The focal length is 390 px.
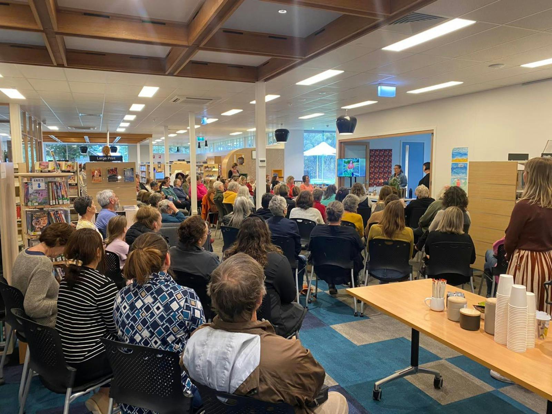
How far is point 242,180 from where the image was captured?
1027 centimetres

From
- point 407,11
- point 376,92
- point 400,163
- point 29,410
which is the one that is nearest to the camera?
point 29,410

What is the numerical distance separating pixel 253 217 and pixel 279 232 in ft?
4.48

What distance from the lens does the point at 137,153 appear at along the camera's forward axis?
2483 centimetres

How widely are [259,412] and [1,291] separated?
2.17 metres

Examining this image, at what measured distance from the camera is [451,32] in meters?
4.27

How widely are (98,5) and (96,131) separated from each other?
14.3 metres

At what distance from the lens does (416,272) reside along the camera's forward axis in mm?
5910

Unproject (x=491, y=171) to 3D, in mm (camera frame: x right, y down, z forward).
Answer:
(3236, -530, 5859)

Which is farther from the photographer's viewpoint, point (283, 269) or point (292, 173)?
point (292, 173)

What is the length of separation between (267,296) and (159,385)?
0.98 meters

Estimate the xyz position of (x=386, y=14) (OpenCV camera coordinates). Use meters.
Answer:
(0.99, -1.72, 3.50)

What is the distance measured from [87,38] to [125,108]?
5.96 metres

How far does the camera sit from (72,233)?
8.60 feet

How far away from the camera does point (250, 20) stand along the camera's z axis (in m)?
4.27

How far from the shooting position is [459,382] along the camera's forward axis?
2.95m

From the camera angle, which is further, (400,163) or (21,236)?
(400,163)

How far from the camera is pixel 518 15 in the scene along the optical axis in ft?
12.4

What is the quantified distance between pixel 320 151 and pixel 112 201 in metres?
9.08

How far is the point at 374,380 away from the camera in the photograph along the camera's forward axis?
2.98m

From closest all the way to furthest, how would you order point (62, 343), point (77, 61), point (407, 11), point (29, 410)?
point (62, 343), point (29, 410), point (407, 11), point (77, 61)

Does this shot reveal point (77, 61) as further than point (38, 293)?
Yes

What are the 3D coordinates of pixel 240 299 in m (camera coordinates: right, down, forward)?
(-0.13, 0.35, 1.49)
